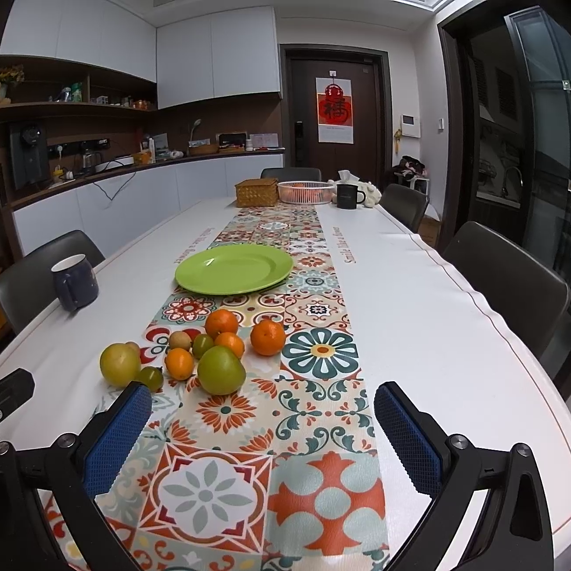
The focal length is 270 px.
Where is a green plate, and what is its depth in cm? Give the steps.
Pixel: (236, 268)
Edges: (175, 276), (292, 262)
Apparent span = sqrt((292 - 175)^2 + (276 - 262)^2) = 118 px
Actual span ≈ 21.8 cm
Distance = focal length * actual span / apparent span = 270 * 21.8 / 118 = 49.9 cm
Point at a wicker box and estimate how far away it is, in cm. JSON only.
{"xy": [253, 191], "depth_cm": 102.6}
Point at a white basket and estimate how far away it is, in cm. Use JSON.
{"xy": [294, 191], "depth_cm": 105.2}
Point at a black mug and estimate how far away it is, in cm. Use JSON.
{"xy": [74, 278], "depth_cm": 40.4}
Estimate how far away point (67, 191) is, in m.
0.92
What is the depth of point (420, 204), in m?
0.77
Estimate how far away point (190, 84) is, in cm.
158.3
